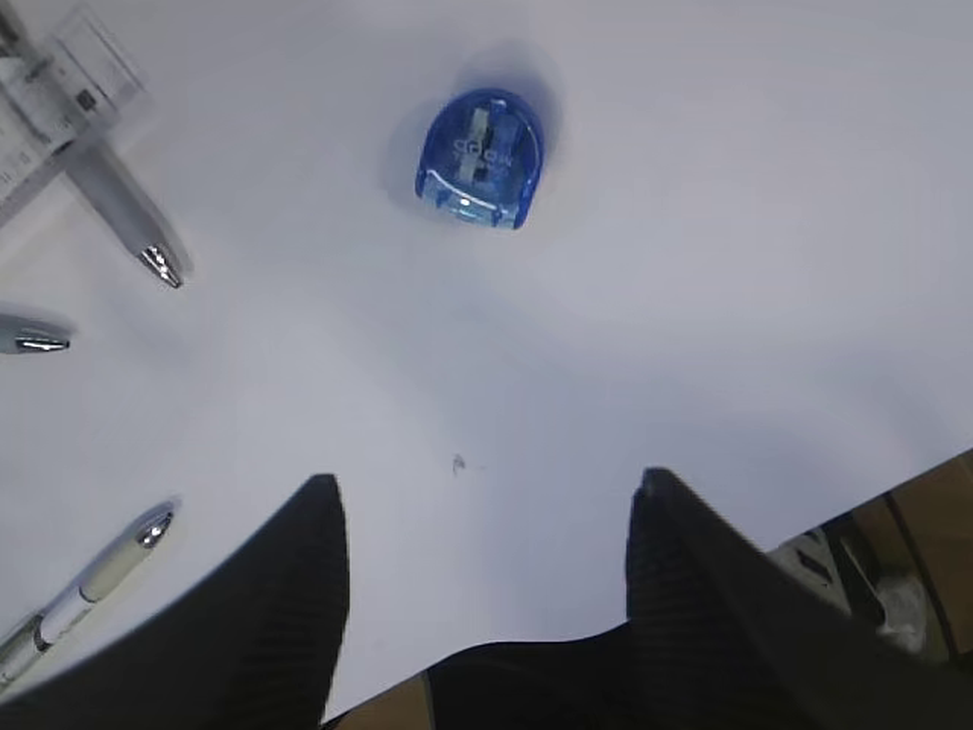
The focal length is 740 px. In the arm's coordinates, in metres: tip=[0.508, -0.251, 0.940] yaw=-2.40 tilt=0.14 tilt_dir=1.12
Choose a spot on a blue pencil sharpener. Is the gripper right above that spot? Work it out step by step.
Blue pencil sharpener: at (482, 157)
Spot straight below the gripper: (528, 219)
Error right in the picture ~ -0.014 m
Error up in the picture ~ 0.023 m
Picture right, in the arm's axes = (cos(yaw), sin(yaw)) = (cos(-2.40), sin(-2.40)) = (-0.737, -0.675)
Picture up, in the arm's axes = (-sin(yaw), cos(yaw)) = (0.675, -0.737)
Move = error right * picture right + error up * picture up = -0.014 * (-0.737, -0.675) + 0.023 * (0.675, -0.737) = (0.026, -0.008) m
Target = tip + move = (0.508, -0.251) + (0.026, -0.008) = (0.534, -0.259) m
Length of the move = sqrt(0.026**2 + (-0.008)**2) = 0.027 m
Lined up (within 0.02 m)? 0.027 >= 0.02, so no
